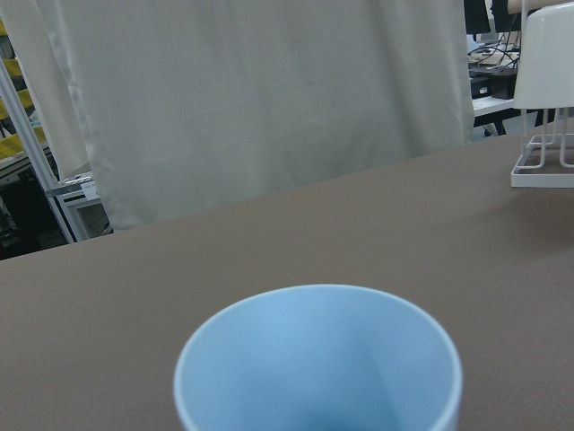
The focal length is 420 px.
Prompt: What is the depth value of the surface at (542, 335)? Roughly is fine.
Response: approximately 0.24 m

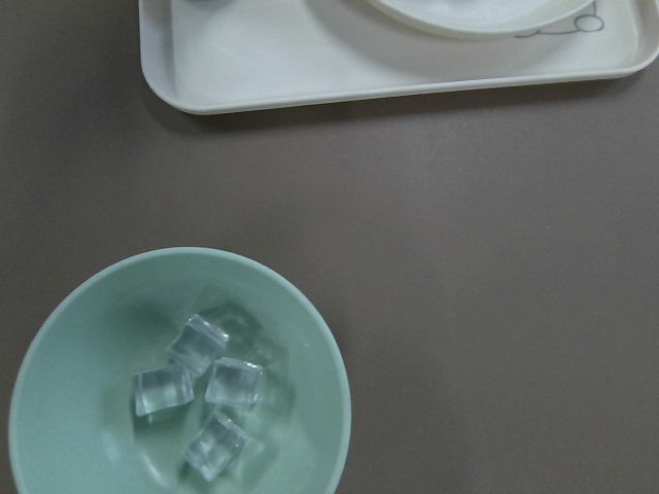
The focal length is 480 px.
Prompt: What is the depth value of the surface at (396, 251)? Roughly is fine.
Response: approximately 0.26 m

